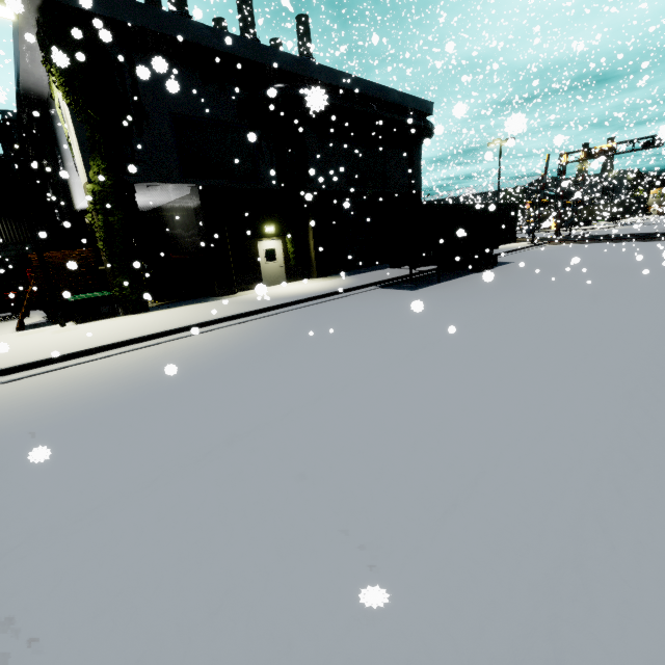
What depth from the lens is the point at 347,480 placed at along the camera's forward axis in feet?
12.2

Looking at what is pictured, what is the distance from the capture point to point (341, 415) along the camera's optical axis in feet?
16.6

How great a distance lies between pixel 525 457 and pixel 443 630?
7.28 feet

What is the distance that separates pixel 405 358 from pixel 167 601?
5.48 meters

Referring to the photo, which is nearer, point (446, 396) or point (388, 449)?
point (388, 449)

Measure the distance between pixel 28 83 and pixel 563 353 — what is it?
22871 mm

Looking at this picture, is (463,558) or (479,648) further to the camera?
(463,558)

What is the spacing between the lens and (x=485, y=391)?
5410 mm

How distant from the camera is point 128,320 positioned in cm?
1223

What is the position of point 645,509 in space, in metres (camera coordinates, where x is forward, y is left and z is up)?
(3.04, -2.86, -1.62)

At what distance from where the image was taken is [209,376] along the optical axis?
7.04 metres

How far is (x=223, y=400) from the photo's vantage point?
5883mm

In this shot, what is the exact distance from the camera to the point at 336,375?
21.3 feet

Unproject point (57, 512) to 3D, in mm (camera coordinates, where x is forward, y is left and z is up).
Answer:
(3607, 2982, -1956)

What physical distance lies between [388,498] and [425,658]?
1351mm

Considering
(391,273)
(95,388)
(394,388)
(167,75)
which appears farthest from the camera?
(391,273)

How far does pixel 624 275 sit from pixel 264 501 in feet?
56.2

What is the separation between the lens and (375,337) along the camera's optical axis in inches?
342

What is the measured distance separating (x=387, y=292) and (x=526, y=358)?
343 inches

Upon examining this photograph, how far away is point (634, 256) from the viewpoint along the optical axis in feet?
63.8

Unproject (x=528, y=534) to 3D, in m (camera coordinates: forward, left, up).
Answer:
(2.89, -1.70, -1.76)

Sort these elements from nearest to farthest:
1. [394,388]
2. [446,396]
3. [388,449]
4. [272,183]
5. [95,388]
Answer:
[388,449]
[446,396]
[394,388]
[95,388]
[272,183]

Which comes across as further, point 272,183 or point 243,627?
point 272,183
